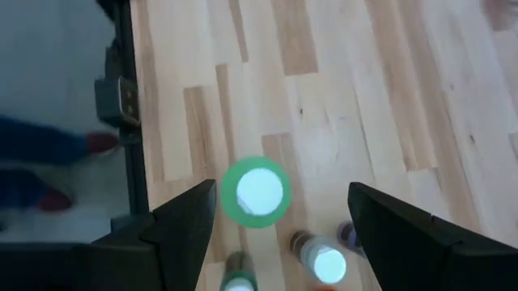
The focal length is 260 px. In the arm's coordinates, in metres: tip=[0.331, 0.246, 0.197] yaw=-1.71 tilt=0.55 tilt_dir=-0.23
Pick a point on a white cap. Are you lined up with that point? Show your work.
White cap: pixel (260, 185)
Spot straight below the gripper: (273, 193)
Error right in the picture ≈ -0.008 m
Error up in the picture ≈ 0.004 m
Picture right, in the arm's axes = (cos(yaw), sin(yaw)) = (cos(-1.71), sin(-1.71)) = (-0.139, -0.990)
Picture up, in the arm's axes = (-sin(yaw), cos(yaw)) = (0.990, -0.139)
Move = error right × picture right + error up × picture up = -0.008 × (-0.139, -0.990) + 0.004 × (0.990, -0.139) = (0.005, 0.007) m
Goal = tip + move = (0.331, 0.246) + (0.005, 0.007) = (0.336, 0.253) m
Length of the move = √(0.005² + 0.007²) = 0.009 m
Lined up (within 0.02 m)? 0.009 < 0.02, so yes
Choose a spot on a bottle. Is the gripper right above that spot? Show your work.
Bottle: pixel (317, 254)
Spot straight below the gripper: (273, 193)
Error right in the picture ≈ 0.044 m
Error up in the picture ≈ -0.048 m
Picture right, in the arm's axes = (cos(yaw), sin(yaw)) = (cos(-1.71), sin(-1.71)) = (-0.139, -0.990)
Picture up, in the arm's axes = (-sin(yaw), cos(yaw)) = (0.990, -0.139)
Move = error right × picture right + error up × picture up = 0.044 × (-0.139, -0.990) + (-0.048) × (0.990, -0.139) = (-0.054, -0.037) m
Goal = tip + move = (0.331, 0.246) + (-0.054, -0.037) = (0.277, 0.209) m
Length of the move = √((-0.054)² + (-0.037)²) = 0.065 m
Lined up (within 0.02 m)? 0.065 ≥ 0.02, so no
